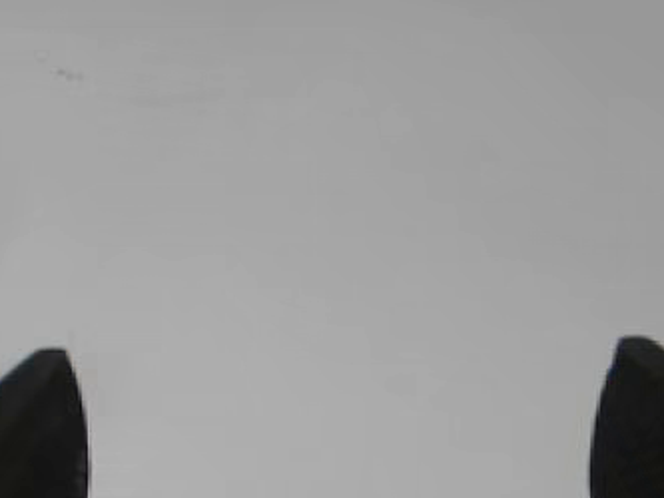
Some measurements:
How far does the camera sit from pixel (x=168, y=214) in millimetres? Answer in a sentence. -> In this image, the depth of pixel (x=168, y=214) is roughly 396 millimetres.
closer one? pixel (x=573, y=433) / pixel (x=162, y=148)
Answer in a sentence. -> Between pixel (x=573, y=433) and pixel (x=162, y=148), the one that comes first in depth is pixel (x=573, y=433).
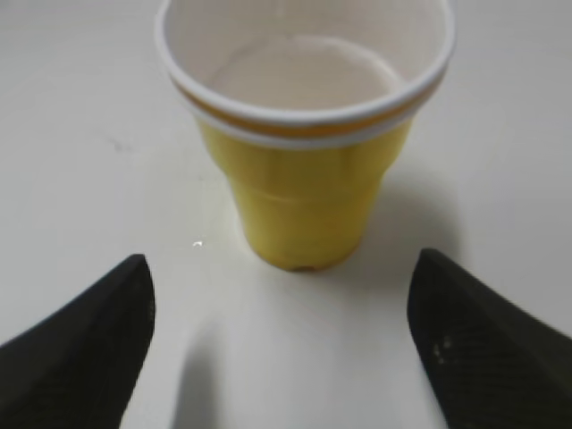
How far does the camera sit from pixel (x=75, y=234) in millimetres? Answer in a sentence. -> In this image, the depth of pixel (x=75, y=234) is roughly 166 millimetres.
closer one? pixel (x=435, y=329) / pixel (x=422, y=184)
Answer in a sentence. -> Between pixel (x=435, y=329) and pixel (x=422, y=184), the one that comes first in depth is pixel (x=435, y=329).
